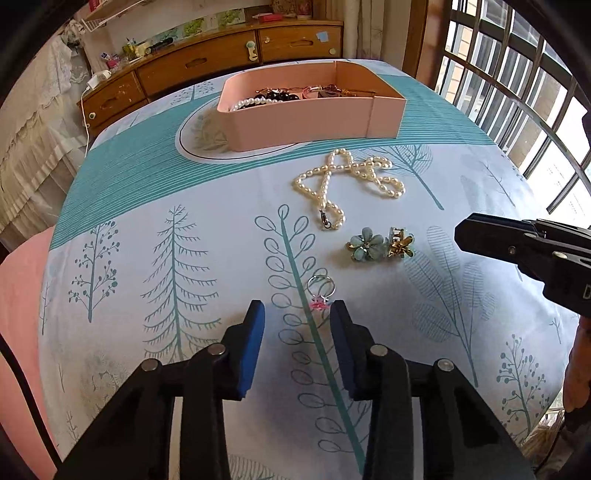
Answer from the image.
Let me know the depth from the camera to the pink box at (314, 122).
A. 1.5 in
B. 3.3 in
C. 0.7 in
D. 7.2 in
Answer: D.
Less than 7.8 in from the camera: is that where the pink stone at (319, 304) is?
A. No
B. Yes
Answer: B.
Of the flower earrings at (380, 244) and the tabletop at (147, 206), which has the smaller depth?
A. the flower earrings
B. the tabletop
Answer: A.
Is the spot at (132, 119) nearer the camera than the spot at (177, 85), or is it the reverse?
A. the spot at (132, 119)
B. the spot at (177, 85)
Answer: A.
